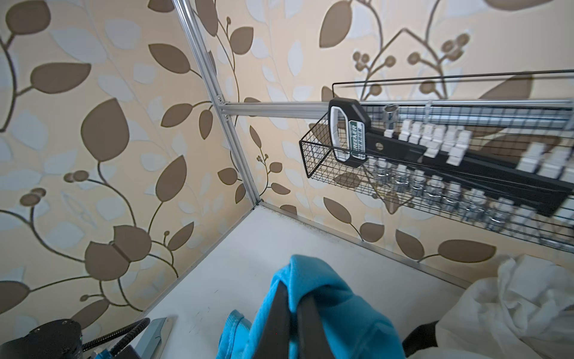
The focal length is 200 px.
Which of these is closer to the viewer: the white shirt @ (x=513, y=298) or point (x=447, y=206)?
That would be point (x=447, y=206).
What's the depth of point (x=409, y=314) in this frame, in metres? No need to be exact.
Approximately 0.47 metres.
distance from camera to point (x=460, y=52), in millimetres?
The depth is 315 millimetres.
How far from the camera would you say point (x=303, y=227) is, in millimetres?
That's 744 millimetres.
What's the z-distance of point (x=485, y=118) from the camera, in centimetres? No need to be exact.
It's 33 centimetres away.
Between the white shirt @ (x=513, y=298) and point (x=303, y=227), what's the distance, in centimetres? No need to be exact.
It comes to 52 centimetres.
